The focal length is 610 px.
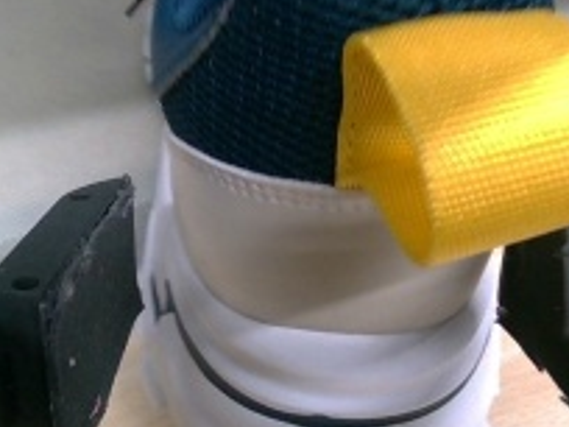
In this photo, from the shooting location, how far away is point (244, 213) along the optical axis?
8.3cm

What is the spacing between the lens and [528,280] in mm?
95

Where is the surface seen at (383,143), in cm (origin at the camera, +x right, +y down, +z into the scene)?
(1.1, -0.8, 7.1)

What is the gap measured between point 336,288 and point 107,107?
0.13m

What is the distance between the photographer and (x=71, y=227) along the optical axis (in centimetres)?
8.5

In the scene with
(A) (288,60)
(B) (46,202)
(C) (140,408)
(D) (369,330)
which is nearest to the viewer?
(A) (288,60)

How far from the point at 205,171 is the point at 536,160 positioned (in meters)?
0.04

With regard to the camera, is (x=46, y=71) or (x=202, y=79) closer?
(x=202, y=79)

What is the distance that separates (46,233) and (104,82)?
12.8 cm

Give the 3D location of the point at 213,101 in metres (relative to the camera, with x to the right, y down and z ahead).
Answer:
(-0.009, -0.014, 0.077)

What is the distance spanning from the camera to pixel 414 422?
9.9 cm

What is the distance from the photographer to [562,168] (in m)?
0.08

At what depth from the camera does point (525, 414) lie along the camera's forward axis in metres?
0.16

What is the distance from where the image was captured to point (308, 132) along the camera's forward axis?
76 millimetres

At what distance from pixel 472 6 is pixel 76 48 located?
0.16 meters

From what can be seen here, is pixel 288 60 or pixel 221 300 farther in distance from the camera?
pixel 221 300

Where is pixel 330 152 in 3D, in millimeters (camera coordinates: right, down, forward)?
(6, -8, 76)

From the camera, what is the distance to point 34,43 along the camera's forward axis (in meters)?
0.20

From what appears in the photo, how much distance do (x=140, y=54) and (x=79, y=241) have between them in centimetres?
14.2

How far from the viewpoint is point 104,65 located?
203 millimetres

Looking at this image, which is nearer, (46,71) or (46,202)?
(46,202)

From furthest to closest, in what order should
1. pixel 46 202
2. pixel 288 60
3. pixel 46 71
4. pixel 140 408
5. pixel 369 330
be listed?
pixel 46 71, pixel 46 202, pixel 140 408, pixel 369 330, pixel 288 60
